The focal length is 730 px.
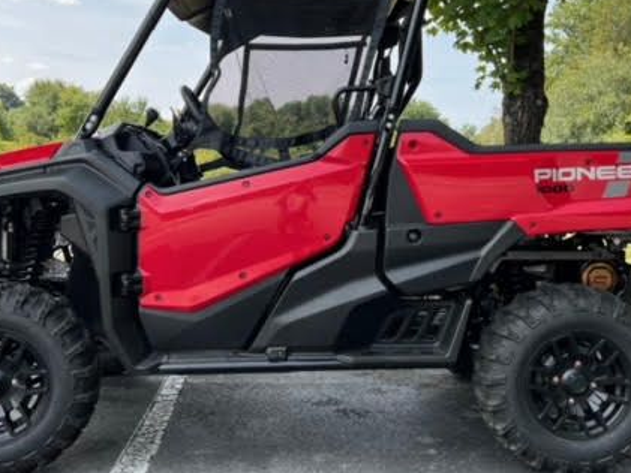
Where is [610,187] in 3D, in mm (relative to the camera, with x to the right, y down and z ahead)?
(1338, -221, 3286)

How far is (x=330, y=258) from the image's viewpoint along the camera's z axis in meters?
3.31

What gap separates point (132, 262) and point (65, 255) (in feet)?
2.87

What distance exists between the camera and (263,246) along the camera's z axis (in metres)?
3.28

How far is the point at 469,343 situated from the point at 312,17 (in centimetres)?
187

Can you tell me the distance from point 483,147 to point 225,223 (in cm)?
120

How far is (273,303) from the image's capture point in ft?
11.0

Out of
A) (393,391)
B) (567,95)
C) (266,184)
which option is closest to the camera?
(266,184)

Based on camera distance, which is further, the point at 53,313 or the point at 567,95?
the point at 567,95

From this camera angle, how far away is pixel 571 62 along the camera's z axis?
5126 centimetres

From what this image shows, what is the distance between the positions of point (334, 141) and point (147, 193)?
2.90 ft

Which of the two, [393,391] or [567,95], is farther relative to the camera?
[567,95]

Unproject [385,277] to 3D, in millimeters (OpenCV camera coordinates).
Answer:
(322, 187, 3349)

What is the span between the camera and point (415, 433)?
12.6ft

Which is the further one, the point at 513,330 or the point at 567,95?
the point at 567,95

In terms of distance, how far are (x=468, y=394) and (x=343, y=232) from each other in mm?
1710

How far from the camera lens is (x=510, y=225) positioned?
330 cm

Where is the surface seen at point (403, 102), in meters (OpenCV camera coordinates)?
(0.43, -0.66, 3.55)

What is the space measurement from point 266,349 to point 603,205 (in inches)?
65.6

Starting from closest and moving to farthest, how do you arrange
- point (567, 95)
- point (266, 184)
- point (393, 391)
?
point (266, 184) → point (393, 391) → point (567, 95)

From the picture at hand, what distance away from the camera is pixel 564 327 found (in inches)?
130

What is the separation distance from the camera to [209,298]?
10.9ft

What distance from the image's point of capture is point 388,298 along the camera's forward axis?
340 centimetres
